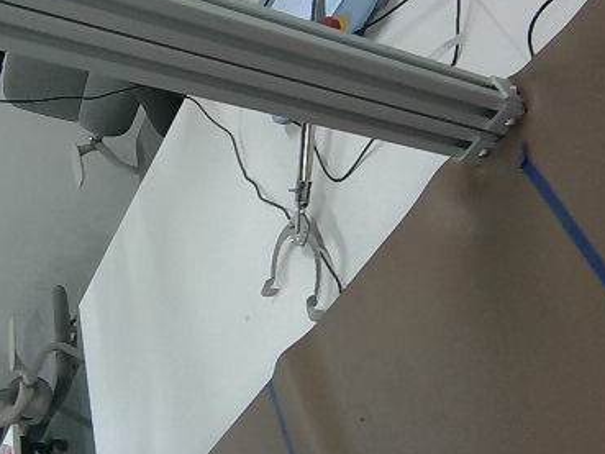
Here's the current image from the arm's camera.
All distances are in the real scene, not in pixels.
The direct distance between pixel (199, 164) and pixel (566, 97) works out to 0.840 m.
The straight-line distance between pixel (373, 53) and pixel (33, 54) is 0.220 m.
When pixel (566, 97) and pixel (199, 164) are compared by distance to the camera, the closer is pixel (566, 97).
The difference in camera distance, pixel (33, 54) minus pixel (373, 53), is -0.094 m.
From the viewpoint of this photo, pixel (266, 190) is 1.107 m away.
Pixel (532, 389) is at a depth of 0.554 m.
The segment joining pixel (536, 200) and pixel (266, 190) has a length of 0.586 m.
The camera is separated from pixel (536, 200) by 0.566 m.
